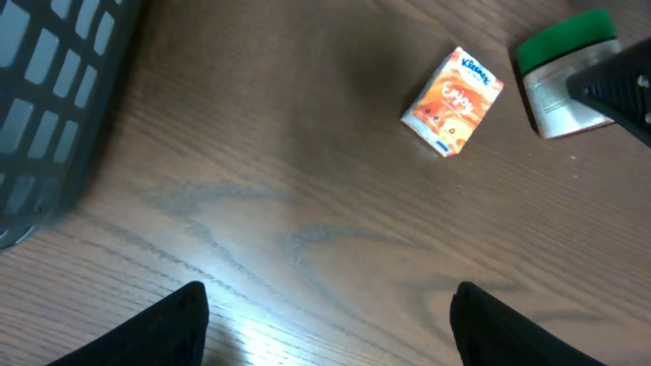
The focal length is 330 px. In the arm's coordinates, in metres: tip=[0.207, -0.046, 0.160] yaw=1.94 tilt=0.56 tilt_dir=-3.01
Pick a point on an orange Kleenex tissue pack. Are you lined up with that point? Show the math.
Orange Kleenex tissue pack: at (444, 116)
Going straight down, the gripper lands at: (293, 244)
Error right in the image ≈ 0.112 m
Error up in the image ≈ 0.101 m
Image right, in the arm's axes = (cos(yaw), sin(yaw)) = (cos(1.94), sin(1.94)) = (-0.361, 0.933)
Image up, in the arm's axes = (-sin(yaw), cos(yaw)) = (-0.933, -0.361)
Move = error right × image right + error up × image up = 0.112 × (-0.361, 0.933) + 0.101 × (-0.933, -0.361) = (-0.135, 0.068) m
Target = tip + move = (0.207, -0.046) + (-0.135, 0.068) = (0.072, 0.022) m
Length of the move = √((-0.135)² + 0.068²) = 0.151 m
Lined up (within 0.02 m)? 0.151 ≥ 0.02, so no
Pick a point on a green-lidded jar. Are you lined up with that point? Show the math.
Green-lidded jar: at (575, 44)
Going straight down, the gripper lands at: (293, 244)
Error right in the image ≈ 0.208 m
Error up in the image ≈ 0.156 m
Image right, in the arm's axes = (cos(yaw), sin(yaw)) = (cos(1.94), sin(1.94)) = (-0.361, 0.933)
Image up, in the arm's axes = (-sin(yaw), cos(yaw)) = (-0.933, -0.361)
Move = error right × image right + error up × image up = 0.208 × (-0.361, 0.933) + 0.156 × (-0.933, -0.361) = (-0.221, 0.138) m
Target = tip + move = (0.207, -0.046) + (-0.221, 0.138) = (-0.014, 0.092) m
Length of the move = √((-0.221)² + 0.138²) = 0.261 m
Lined up (within 0.02 m)? 0.261 ≥ 0.02, so no
